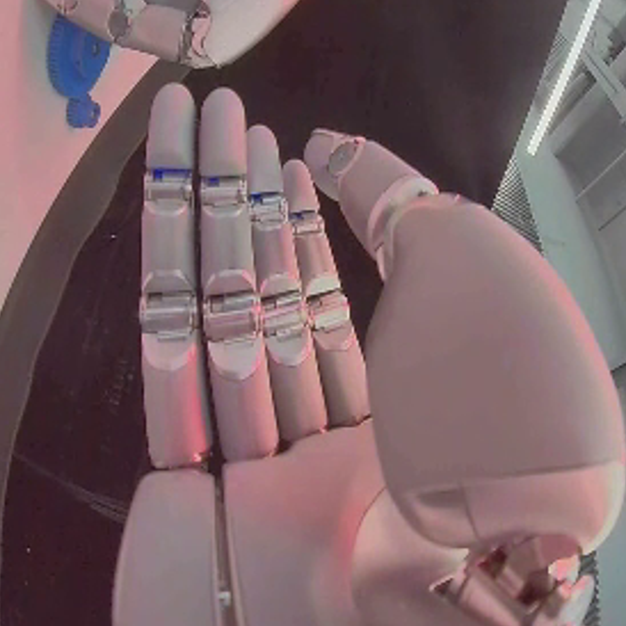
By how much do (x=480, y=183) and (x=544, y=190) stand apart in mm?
1449

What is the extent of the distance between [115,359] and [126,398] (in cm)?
8.0

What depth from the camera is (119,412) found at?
70.3 cm

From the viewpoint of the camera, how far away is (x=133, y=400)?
0.723m

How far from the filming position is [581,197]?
197.2 cm

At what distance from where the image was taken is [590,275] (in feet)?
5.534

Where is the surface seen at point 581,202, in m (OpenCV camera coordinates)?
(2.407, -0.722, 1.982)

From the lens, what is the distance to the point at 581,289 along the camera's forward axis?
5.198 ft

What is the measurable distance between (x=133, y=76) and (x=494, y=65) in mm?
909

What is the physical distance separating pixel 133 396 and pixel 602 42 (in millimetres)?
3691

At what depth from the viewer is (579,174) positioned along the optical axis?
2.011m

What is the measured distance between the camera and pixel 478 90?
0.719 metres

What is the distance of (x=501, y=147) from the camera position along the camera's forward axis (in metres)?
0.860

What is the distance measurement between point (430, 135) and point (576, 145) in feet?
8.282

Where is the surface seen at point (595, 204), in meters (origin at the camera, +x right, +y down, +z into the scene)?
(2.500, -0.686, 1.890)

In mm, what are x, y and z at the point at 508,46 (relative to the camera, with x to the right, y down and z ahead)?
(547, -609, 615)

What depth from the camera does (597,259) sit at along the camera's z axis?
5.940 feet
